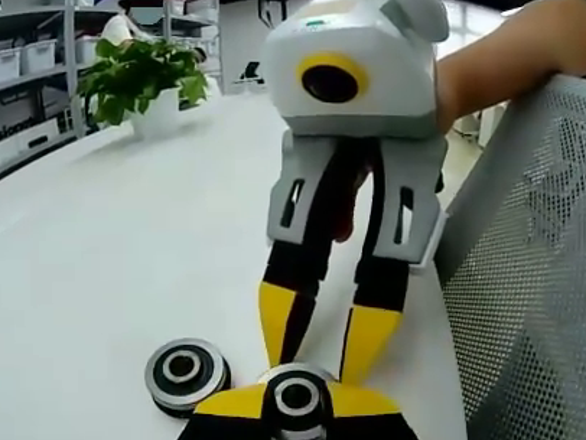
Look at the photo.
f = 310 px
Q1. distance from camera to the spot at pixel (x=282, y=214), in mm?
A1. 159 mm

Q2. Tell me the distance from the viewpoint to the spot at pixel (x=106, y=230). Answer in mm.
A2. 299 mm

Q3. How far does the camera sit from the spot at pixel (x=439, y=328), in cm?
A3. 16.8 cm

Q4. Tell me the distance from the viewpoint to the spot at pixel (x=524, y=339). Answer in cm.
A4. 12.8 cm

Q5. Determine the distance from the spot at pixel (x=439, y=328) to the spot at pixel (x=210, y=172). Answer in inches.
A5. 14.6 in

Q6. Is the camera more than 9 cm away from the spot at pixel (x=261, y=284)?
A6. yes

